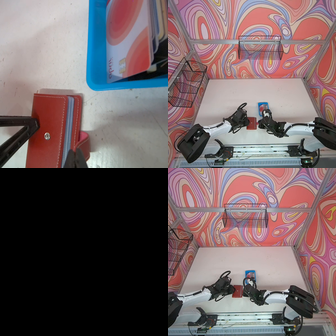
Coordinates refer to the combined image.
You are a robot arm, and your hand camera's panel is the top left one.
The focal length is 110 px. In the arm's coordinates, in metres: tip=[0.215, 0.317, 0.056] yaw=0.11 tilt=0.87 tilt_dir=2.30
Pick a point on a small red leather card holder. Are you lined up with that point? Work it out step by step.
Small red leather card holder: pixel (48, 129)
Going straight down, the gripper lands at: (92, 144)
Error right in the image ≈ -0.055 m
Error up in the image ≈ 0.013 m
Image right, in the arm's axes = (cos(yaw), sin(yaw)) = (cos(0.11), sin(0.11)) = (0.994, 0.110)
Image up, in the arm's axes = (-sin(yaw), cos(yaw)) = (-0.110, 0.994)
Move = error right × image right + error up × image up = -0.055 × (0.994, 0.110) + 0.013 × (-0.110, 0.994) = (-0.056, 0.007) m
Target = tip + move = (0.215, 0.317) + (-0.056, 0.007) = (0.159, 0.324) m
Length of the move = √((-0.056)² + 0.007²) = 0.056 m
Lined up (within 0.02 m)? 0.056 ≥ 0.02, so no
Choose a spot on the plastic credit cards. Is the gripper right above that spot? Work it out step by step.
Plastic credit cards: pixel (164, 29)
Going straight down, the gripper lands at: (92, 144)
Error right in the image ≈ 0.071 m
Error up in the image ≈ 0.081 m
Image right, in the arm's axes = (cos(yaw), sin(yaw)) = (cos(0.11), sin(0.11)) = (0.994, 0.110)
Image up, in the arm's axes = (-sin(yaw), cos(yaw)) = (-0.110, 0.994)
Move = error right × image right + error up × image up = 0.071 × (0.994, 0.110) + 0.081 × (-0.110, 0.994) = (0.062, 0.088) m
Target = tip + move = (0.215, 0.317) + (0.062, 0.088) = (0.277, 0.405) m
Length of the move = √(0.062² + 0.088²) = 0.108 m
Lined up (within 0.02 m)? 0.108 ≥ 0.02, so no
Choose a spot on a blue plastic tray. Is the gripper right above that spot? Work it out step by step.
Blue plastic tray: pixel (97, 42)
Going straight down, the gripper lands at: (92, 144)
Error right in the image ≈ 0.022 m
Error up in the image ≈ 0.095 m
Image right, in the arm's axes = (cos(yaw), sin(yaw)) = (cos(0.11), sin(0.11)) = (0.994, 0.110)
Image up, in the arm's axes = (-sin(yaw), cos(yaw)) = (-0.110, 0.994)
Move = error right × image right + error up × image up = 0.022 × (0.994, 0.110) + 0.095 × (-0.110, 0.994) = (0.011, 0.097) m
Target = tip + move = (0.215, 0.317) + (0.011, 0.097) = (0.226, 0.414) m
Length of the move = √(0.011² + 0.097²) = 0.098 m
Lined up (within 0.02 m)? 0.098 ≥ 0.02, so no
